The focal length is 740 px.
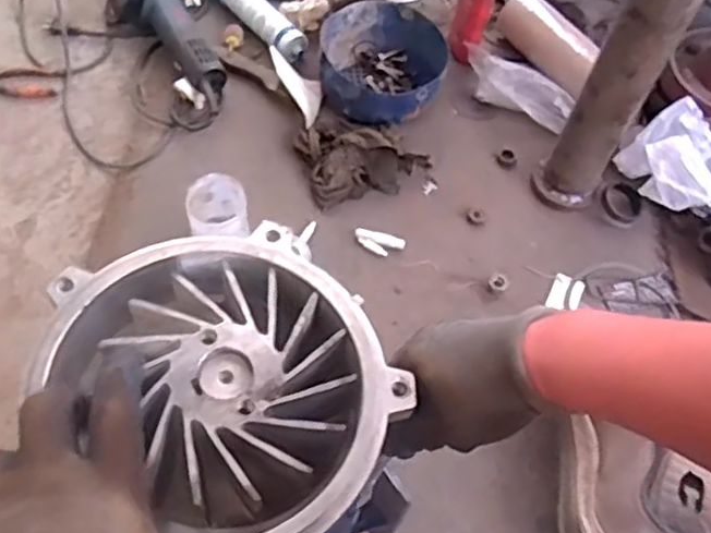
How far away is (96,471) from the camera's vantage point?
33.7 centimetres

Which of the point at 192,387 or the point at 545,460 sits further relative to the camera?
the point at 545,460

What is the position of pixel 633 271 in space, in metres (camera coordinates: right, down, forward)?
(0.394, 0.008, 1.051)

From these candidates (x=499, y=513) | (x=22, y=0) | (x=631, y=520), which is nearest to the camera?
(x=631, y=520)

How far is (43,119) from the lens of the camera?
1106mm

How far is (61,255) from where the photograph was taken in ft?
3.27

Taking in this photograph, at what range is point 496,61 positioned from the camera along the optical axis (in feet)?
3.82

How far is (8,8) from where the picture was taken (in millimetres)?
1226

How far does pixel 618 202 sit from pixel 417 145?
0.31 meters

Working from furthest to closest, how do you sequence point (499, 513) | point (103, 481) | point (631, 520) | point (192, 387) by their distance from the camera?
point (499, 513)
point (631, 520)
point (192, 387)
point (103, 481)

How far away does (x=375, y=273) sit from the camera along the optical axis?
3.312ft

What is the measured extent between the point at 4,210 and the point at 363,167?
51.1cm

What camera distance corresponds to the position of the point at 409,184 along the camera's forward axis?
3.605ft

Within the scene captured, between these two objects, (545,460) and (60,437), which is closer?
(60,437)

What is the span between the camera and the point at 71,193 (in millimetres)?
1054

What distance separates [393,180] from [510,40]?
0.39 meters

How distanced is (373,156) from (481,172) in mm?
178

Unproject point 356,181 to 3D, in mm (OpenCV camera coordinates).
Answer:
(1, -123, 1067)

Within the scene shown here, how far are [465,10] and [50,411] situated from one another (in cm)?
101.9

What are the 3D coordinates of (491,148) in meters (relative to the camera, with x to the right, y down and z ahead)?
(0.212, -0.184, 1.159)

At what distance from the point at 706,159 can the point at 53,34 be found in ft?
3.36

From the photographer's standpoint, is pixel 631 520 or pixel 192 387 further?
pixel 631 520

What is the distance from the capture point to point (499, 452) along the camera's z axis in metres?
0.90
